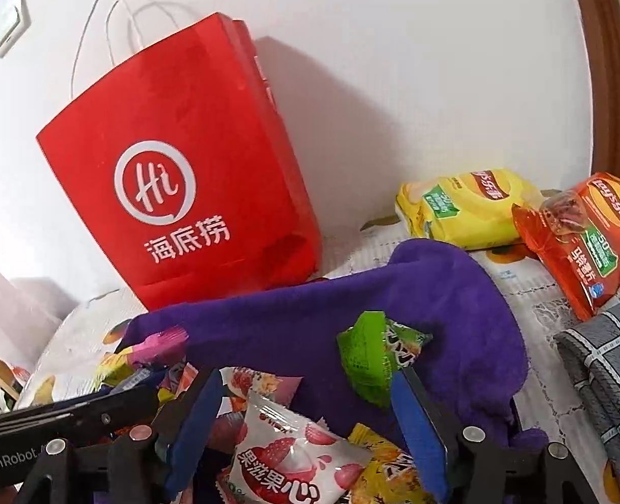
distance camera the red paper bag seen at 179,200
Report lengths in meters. about 0.263 meters
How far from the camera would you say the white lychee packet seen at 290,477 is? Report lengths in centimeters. about 11.8 centimeters
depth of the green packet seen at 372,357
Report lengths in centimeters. about 15.9 centimeters
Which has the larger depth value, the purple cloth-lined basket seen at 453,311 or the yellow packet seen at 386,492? the purple cloth-lined basket
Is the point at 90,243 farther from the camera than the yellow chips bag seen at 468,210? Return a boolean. true
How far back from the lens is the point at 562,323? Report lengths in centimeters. about 18.1 centimeters
